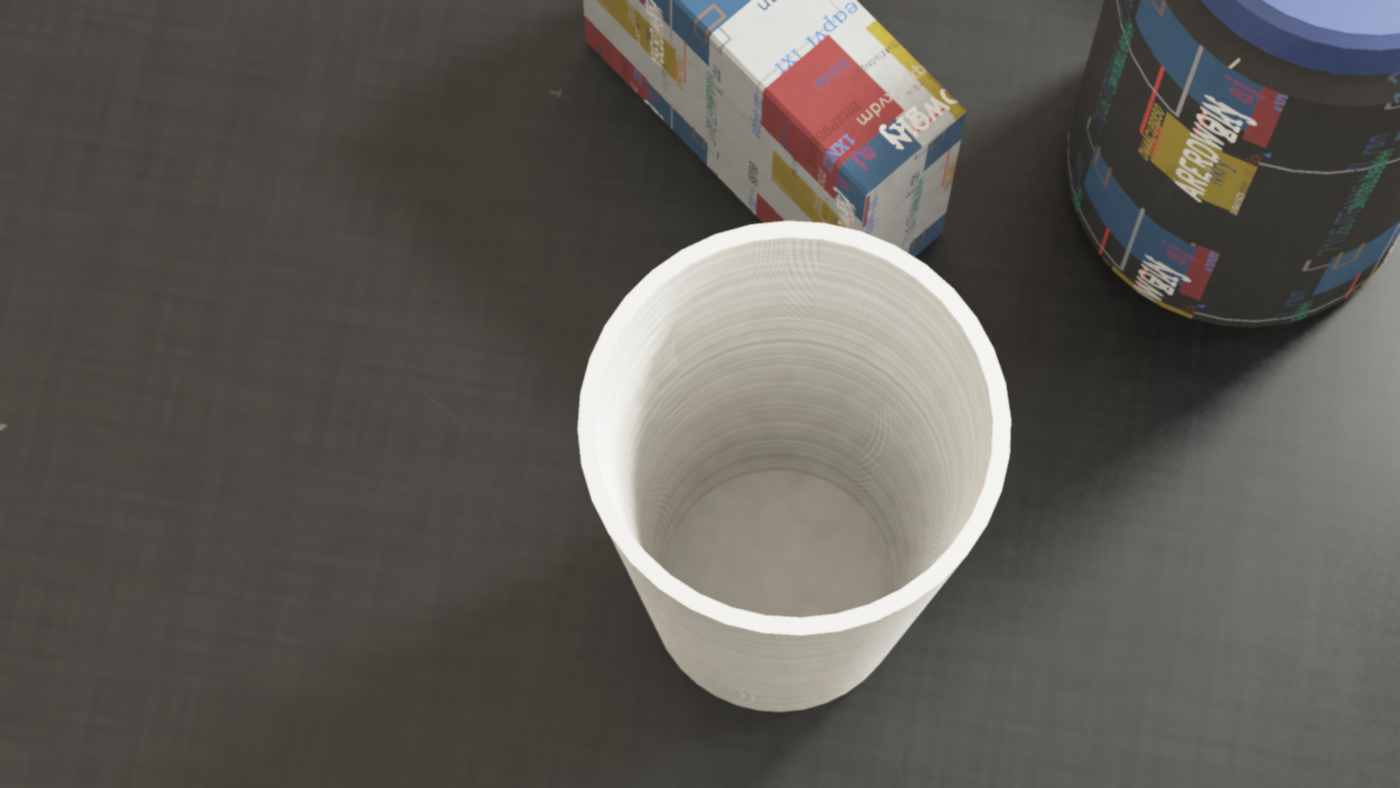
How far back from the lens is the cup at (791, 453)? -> approx. 709 mm
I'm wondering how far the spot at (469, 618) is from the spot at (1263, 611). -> approx. 163 mm
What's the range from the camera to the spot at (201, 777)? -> approx. 702 mm
